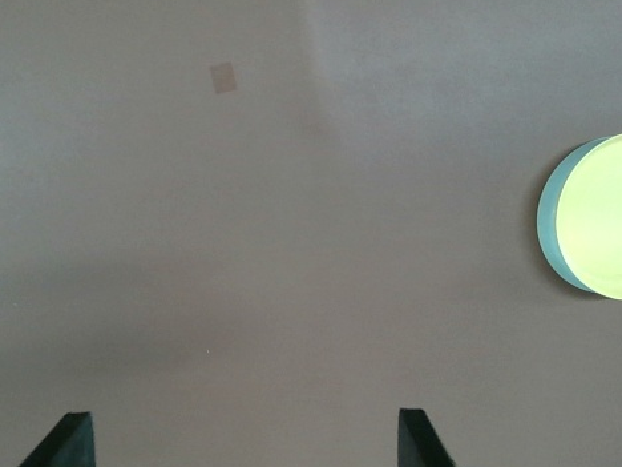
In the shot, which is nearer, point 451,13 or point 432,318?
point 451,13

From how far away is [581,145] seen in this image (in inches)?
23.28

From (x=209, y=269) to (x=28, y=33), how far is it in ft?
1.036

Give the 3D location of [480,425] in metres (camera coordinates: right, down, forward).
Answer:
(0.203, 0.230, 0.632)

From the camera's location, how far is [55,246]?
0.555 m

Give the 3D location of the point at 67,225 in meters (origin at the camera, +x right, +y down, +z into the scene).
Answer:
(-0.270, -0.009, 0.553)

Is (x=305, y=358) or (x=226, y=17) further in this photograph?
(x=305, y=358)

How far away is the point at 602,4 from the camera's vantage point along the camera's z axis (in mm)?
571

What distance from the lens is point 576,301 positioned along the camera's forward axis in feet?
2.035

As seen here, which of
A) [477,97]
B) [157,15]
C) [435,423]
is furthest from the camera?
[435,423]

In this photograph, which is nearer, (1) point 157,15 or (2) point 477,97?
(1) point 157,15

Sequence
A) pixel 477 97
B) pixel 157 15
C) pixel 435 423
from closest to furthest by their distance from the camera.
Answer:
pixel 157 15 < pixel 477 97 < pixel 435 423

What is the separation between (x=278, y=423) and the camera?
60.9 cm

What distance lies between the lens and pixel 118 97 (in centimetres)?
53.9

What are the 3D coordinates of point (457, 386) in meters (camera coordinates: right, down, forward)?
(0.173, 0.181, 0.622)

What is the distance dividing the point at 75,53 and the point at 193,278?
273 millimetres

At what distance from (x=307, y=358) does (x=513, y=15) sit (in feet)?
1.454

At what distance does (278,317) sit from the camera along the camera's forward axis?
23.23 inches

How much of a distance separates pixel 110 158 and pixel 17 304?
0.646 ft

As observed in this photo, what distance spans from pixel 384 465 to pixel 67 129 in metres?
0.533

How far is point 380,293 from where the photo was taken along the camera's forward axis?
0.597 metres

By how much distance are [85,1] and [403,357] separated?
52.6 centimetres

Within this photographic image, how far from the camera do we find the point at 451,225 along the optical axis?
0.593m
